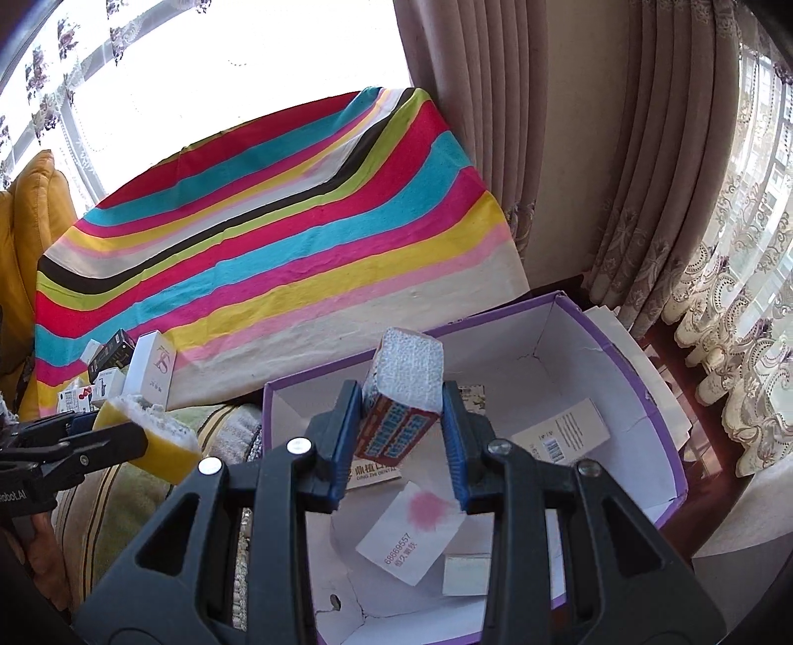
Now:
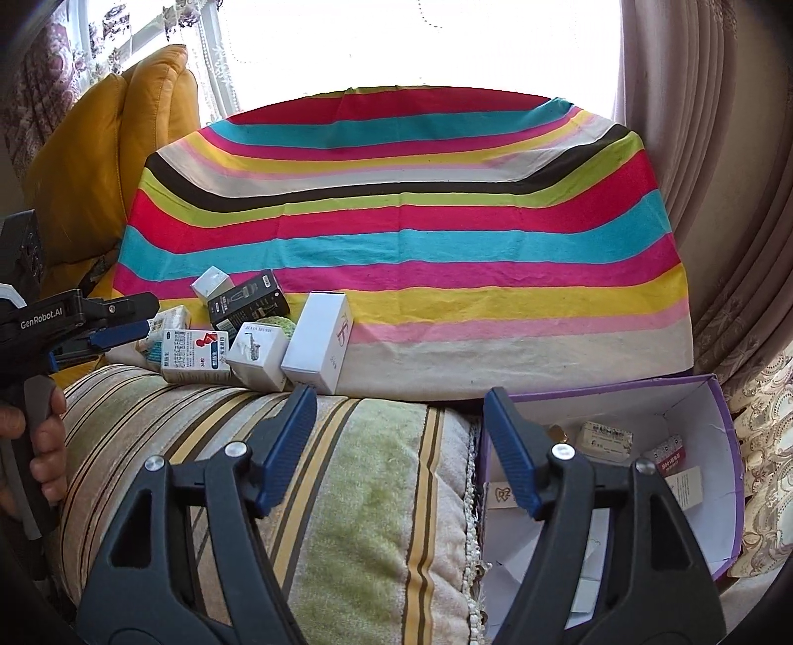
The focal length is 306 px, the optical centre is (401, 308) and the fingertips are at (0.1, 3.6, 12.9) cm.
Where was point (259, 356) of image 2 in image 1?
[105, 392]
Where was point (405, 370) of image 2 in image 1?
[207, 380]
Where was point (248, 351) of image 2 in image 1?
[100, 390]
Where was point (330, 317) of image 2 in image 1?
[147, 352]
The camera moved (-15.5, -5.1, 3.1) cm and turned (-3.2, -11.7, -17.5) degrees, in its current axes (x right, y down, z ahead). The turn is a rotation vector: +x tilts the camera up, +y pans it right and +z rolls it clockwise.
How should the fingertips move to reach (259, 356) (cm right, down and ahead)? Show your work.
Same point in image 1: (105, 392)
Lens distortion: too large to triangulate
Estimated depth ~ 21.5 cm
Right of the camera ~ -10.9 cm
Down from the camera ~ 3.7 cm
Offset = (right, down, depth) - fingertips = (-10.9, 3.7, 21.5) - (0.1, 3.6, 12.9) = (-11.0, 0.1, 8.6) cm
If I closed now, would that point be between the fingertips? no
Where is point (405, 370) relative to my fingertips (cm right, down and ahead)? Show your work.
Same point in image 1: (207, 380)
Lens distortion: too large to triangulate
Estimated depth ~ 26.5 cm
Right of the camera = (x - centre x) * depth / focal length = (405 - 401) * 26.5 / 306 = 0.3 cm
Down from the camera = (y - centre y) * depth / focal length = (370 - 308) * 26.5 / 306 = 5.4 cm
Offset = (right, down, depth) - fingertips = (0.3, 5.4, 26.5) - (0.1, 3.6, 12.9) = (0.2, 1.8, 13.6) cm
If I closed now, would that point be between the fingertips? no
